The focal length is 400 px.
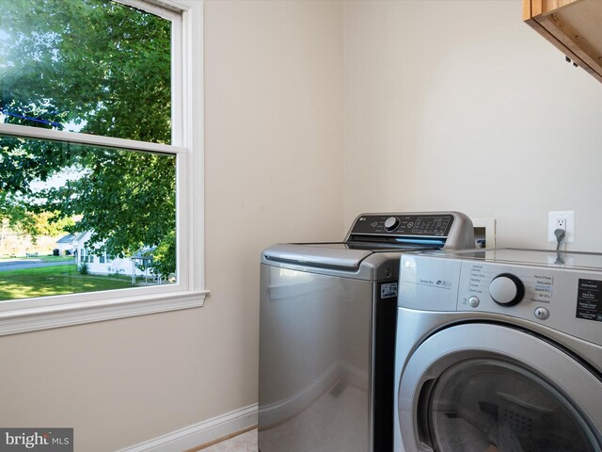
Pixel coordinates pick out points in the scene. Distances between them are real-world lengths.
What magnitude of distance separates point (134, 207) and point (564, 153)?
69.4 inches

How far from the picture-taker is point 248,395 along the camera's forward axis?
1998 mm

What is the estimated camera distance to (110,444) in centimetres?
158

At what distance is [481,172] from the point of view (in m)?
1.80

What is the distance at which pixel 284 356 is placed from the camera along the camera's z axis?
157 cm

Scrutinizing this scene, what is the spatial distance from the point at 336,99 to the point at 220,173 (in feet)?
3.11

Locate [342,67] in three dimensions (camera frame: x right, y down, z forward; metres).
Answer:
(0.26, -0.98, 2.45)

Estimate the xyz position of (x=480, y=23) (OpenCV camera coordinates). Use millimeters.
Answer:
(811, -918, 1804)

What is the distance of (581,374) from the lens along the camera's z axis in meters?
0.78

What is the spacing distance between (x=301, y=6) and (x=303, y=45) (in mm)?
218

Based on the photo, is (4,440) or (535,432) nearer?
(535,432)

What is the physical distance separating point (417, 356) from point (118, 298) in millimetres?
1202

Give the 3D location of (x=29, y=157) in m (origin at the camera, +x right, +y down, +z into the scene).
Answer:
(-1.00, -0.25, 1.46)

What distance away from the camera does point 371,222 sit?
74.6 inches

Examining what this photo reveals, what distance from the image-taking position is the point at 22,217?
4.81 feet

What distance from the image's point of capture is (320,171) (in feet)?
7.63

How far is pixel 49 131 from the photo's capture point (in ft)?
4.83

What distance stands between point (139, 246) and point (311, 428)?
103 centimetres

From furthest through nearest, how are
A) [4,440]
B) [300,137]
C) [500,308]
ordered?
[300,137], [4,440], [500,308]

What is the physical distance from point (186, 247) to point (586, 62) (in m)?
1.58

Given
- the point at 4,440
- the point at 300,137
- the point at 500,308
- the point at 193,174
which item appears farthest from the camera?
the point at 300,137

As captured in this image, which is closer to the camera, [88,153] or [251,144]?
[88,153]

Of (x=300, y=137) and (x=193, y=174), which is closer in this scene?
(x=193, y=174)
